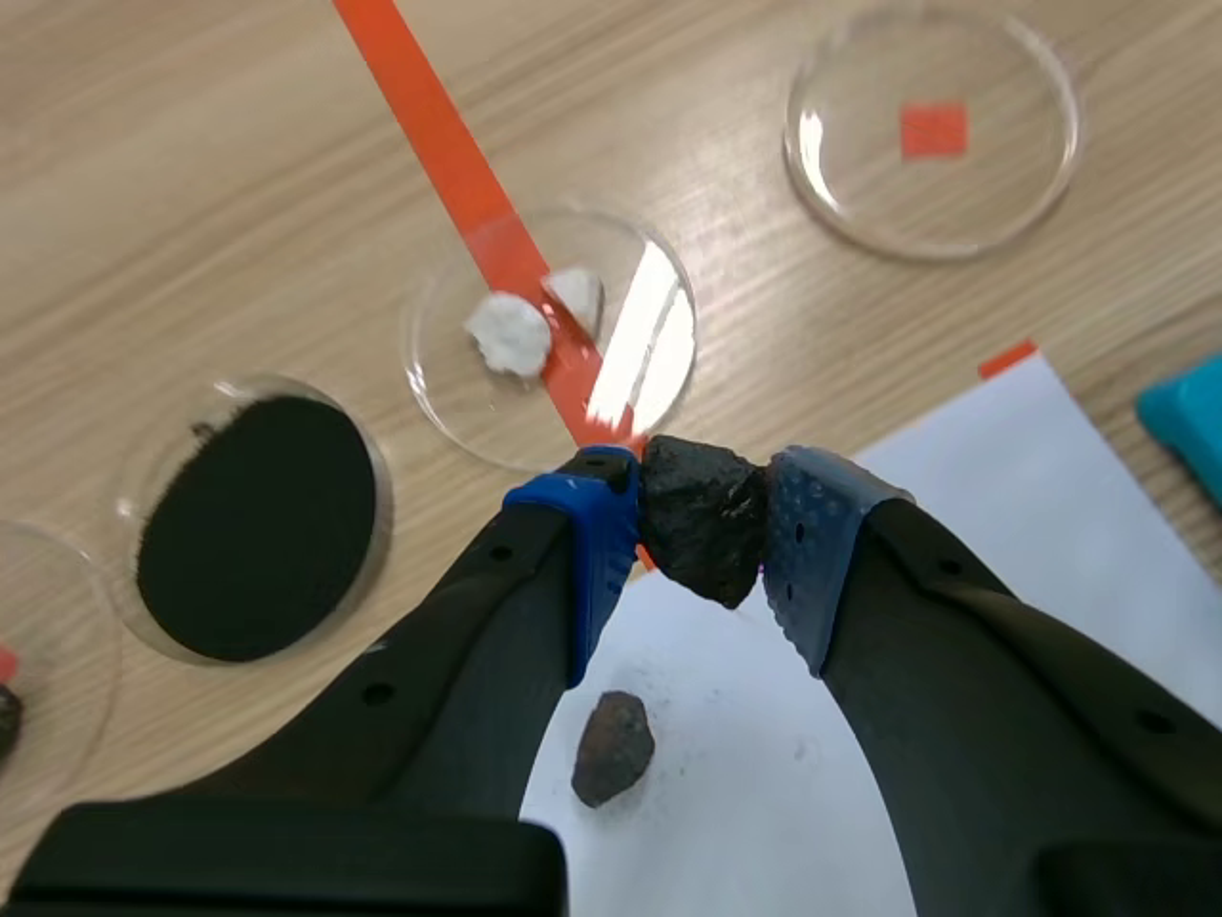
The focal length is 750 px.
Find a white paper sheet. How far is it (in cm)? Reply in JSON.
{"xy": [753, 816], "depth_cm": 20.0}
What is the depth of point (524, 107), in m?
0.259
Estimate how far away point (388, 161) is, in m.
0.259
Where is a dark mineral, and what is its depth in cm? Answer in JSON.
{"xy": [701, 495], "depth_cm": 15.0}
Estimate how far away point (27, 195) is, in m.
0.269
